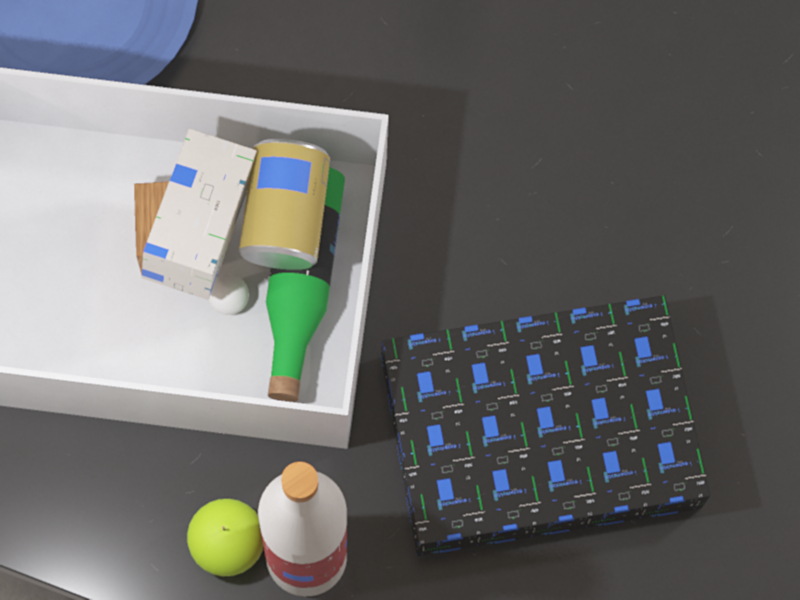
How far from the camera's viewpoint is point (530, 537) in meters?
2.009

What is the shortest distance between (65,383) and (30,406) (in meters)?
0.108

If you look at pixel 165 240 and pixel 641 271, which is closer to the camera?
pixel 165 240

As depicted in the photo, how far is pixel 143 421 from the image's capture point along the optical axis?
203.0 centimetres

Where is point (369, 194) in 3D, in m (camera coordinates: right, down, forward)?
(-0.031, -0.106, 2.115)

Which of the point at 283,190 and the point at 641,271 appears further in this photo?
the point at 641,271

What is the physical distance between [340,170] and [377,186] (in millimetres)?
138

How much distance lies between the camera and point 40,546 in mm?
1995

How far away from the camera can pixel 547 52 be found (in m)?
2.174

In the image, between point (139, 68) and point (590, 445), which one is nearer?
point (590, 445)

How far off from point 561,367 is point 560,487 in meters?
0.117

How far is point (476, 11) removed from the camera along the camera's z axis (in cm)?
218.7

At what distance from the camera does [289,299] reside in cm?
201.6

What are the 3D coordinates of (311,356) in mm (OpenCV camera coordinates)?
(-86, 55, 2059)

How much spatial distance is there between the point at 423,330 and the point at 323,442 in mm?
153

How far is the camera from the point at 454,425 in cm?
198.7

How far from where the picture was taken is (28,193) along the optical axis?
2107mm
